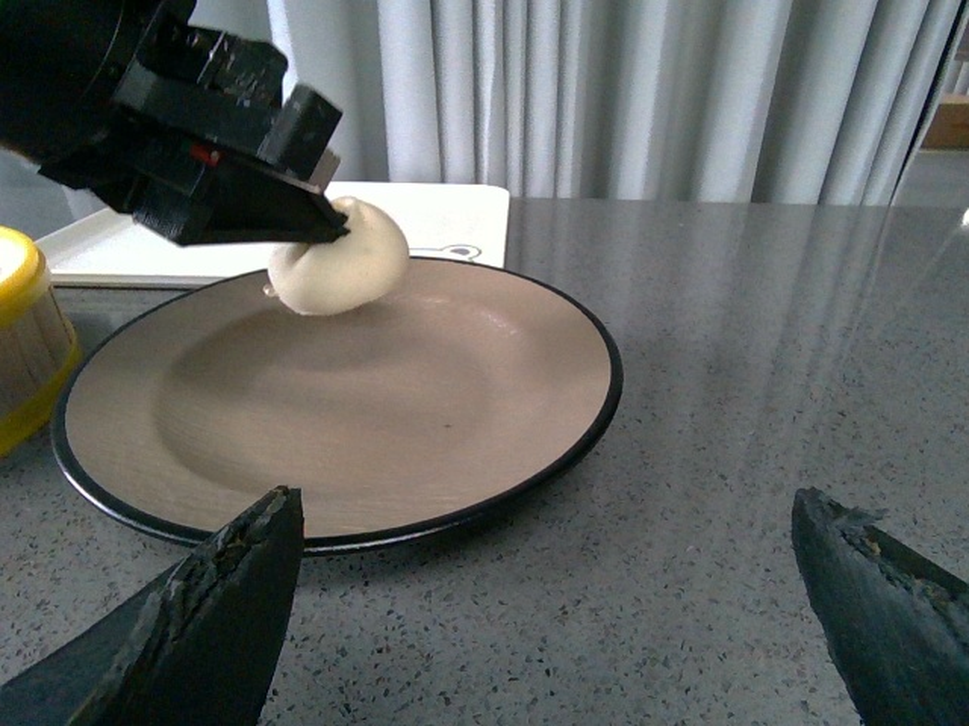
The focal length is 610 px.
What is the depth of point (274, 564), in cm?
8.8
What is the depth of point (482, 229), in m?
0.559
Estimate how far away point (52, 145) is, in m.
0.179
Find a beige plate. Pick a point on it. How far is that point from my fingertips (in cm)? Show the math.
Where the fingertips would meet: pixel (532, 505), depth: about 10.0 cm
Beige plate: pixel (415, 407), depth: about 27.1 cm
Ahead = object depth - fingertip depth = 27.1 - 10.0 = 17.1 cm
Right of the fingertips: about -3.9 cm
Down from the fingertips: about -0.6 cm
Straight-line distance = sqrt(ahead^2 + right^2 + down^2) = sqrt(17.1^2 + (-3.9)^2 + (-0.6)^2) = 17.5 cm
